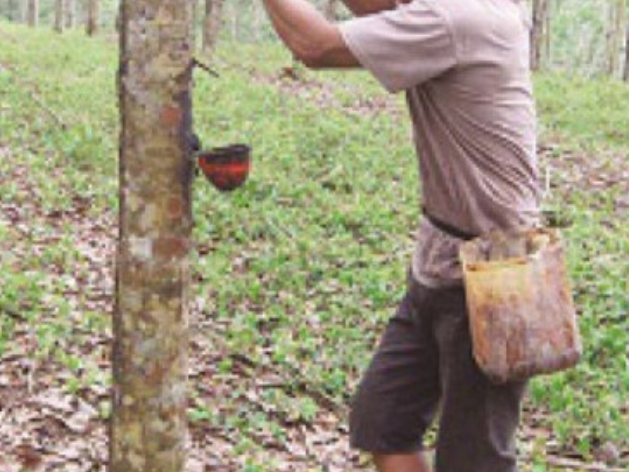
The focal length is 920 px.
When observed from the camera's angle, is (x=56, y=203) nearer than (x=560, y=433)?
No

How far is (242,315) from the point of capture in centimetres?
589

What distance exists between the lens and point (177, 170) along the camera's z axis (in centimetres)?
295

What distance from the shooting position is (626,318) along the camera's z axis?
6325 millimetres

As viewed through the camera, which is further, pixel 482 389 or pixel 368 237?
pixel 368 237

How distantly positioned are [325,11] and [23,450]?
2000cm

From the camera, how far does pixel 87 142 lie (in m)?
9.25

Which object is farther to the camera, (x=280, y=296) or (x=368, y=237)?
(x=368, y=237)

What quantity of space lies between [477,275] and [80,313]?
3.38m

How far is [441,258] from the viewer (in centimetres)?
292

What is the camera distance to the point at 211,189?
809cm

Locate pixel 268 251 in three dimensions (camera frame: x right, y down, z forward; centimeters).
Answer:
(-35, 12, 693)

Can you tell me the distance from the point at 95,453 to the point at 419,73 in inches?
95.5

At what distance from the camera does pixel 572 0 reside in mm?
54719

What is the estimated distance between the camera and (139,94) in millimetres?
2881

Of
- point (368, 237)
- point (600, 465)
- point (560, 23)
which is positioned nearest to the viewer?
point (600, 465)

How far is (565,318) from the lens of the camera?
286cm

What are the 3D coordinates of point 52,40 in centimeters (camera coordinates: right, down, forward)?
(-517, -386, 1766)

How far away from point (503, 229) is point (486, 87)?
1.44 ft

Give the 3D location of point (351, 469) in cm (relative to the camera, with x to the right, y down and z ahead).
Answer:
(17, 110, 443)

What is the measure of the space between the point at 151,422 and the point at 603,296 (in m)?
4.39

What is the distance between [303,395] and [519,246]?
2.45m

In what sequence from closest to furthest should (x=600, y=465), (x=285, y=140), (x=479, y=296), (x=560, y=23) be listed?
(x=479, y=296)
(x=600, y=465)
(x=285, y=140)
(x=560, y=23)
